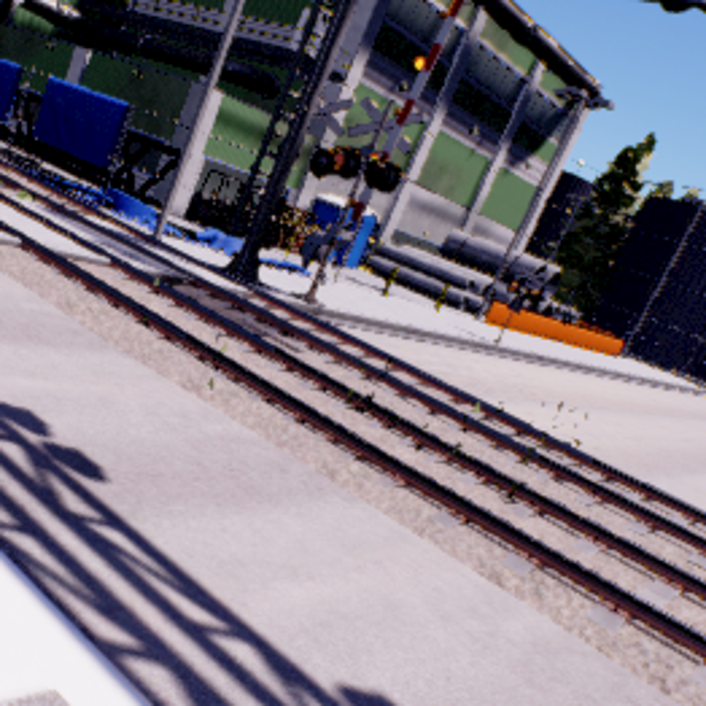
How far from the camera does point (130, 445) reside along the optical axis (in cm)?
783

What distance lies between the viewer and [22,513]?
563cm

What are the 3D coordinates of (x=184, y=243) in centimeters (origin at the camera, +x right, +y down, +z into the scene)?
(-490, -309, 2444)

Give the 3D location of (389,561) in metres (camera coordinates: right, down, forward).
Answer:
(0.27, 1.88, 7.87)

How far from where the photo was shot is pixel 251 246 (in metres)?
21.5

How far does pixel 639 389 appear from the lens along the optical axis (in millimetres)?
42108

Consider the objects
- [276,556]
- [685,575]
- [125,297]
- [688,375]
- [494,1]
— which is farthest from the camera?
[688,375]

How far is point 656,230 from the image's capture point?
77952mm

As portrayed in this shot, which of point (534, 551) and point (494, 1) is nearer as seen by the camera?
point (534, 551)

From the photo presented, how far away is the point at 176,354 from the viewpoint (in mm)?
11625

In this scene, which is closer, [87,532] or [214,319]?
[87,532]

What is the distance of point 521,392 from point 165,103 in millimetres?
20216

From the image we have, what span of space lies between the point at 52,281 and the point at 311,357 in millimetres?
5008

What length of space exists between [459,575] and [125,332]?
590 centimetres

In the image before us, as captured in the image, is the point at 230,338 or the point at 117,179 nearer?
the point at 230,338

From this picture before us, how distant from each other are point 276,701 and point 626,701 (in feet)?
11.4

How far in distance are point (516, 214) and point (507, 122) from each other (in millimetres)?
7438

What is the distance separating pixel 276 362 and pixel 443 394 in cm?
438

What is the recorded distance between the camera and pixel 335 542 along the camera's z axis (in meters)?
7.73

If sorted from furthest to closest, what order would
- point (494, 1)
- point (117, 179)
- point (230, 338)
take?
point (494, 1)
point (117, 179)
point (230, 338)

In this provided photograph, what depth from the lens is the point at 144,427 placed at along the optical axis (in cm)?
852

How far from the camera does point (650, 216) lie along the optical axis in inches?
3121

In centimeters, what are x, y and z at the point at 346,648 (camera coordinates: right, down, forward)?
(-7, 203, 591)
